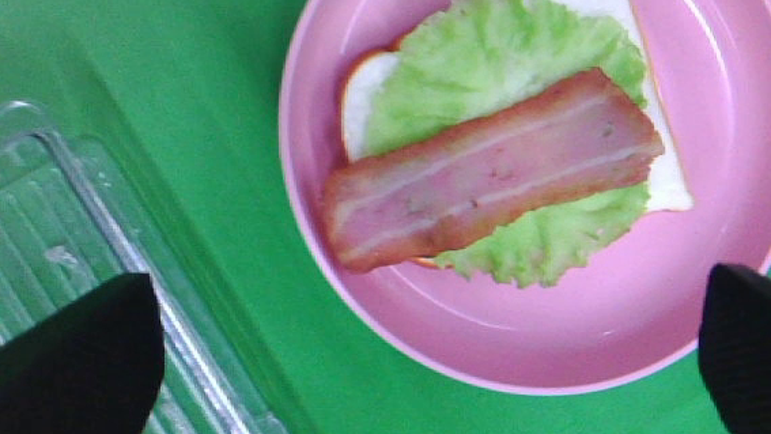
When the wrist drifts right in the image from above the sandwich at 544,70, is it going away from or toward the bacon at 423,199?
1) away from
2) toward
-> 1) away from
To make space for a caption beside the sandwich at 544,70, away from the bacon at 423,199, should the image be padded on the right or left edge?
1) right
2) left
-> 1) right
